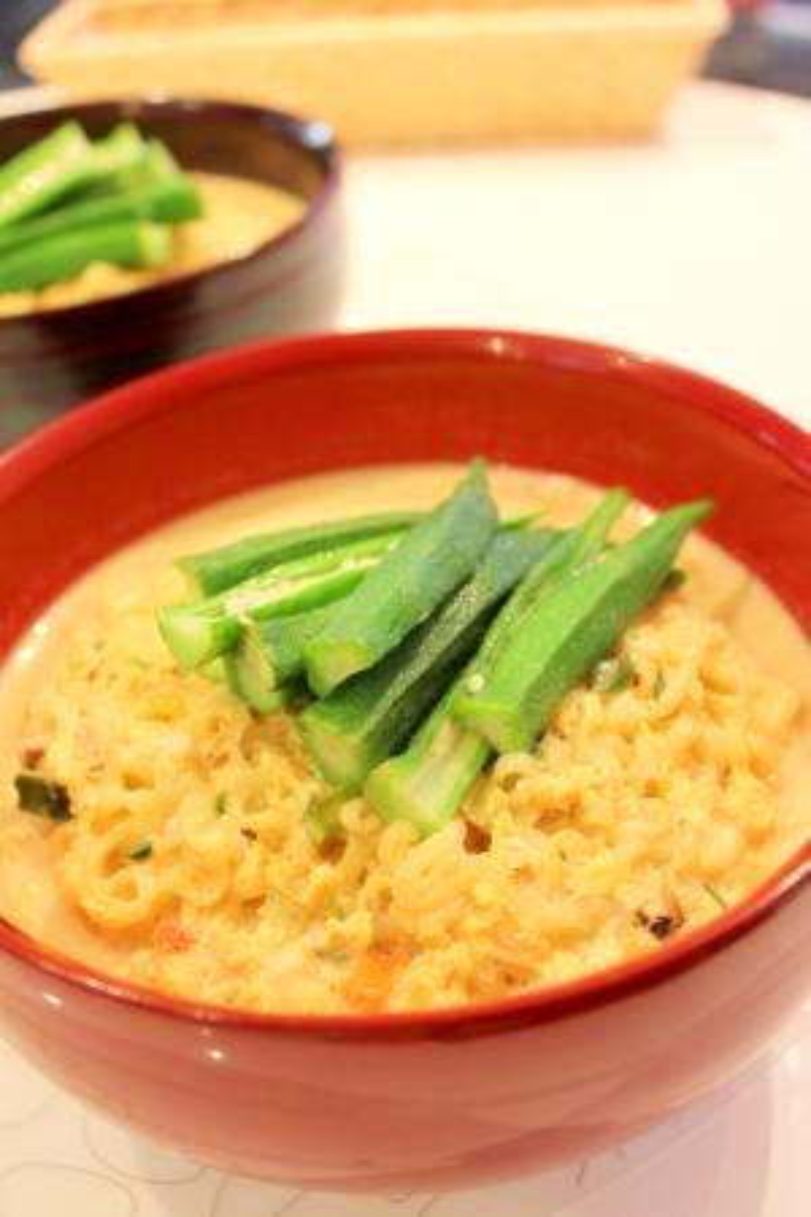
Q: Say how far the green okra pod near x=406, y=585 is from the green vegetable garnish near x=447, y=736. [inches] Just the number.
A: 1.2
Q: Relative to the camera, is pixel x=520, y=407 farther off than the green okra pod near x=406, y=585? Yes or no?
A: yes
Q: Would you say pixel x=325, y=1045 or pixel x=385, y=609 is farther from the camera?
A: pixel x=385, y=609
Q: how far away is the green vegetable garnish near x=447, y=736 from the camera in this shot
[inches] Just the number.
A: 13.8
